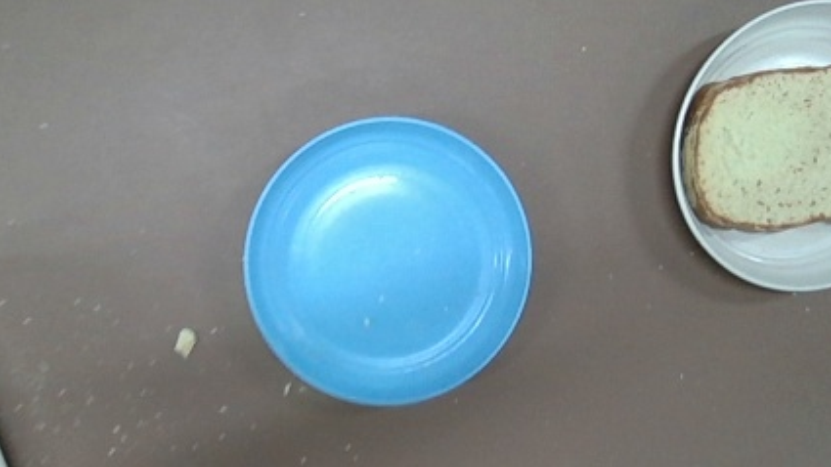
Which is smaller in the real world: the blue plate located at [388, 237] or the slice?
slice

Which is it in the photo: is the blue plate located at [388, 237] to the left or to the right of the slice?
left

The blue plate located at [388, 237] stays where it is. Does the slice need to move up or down in the image to get there?
down

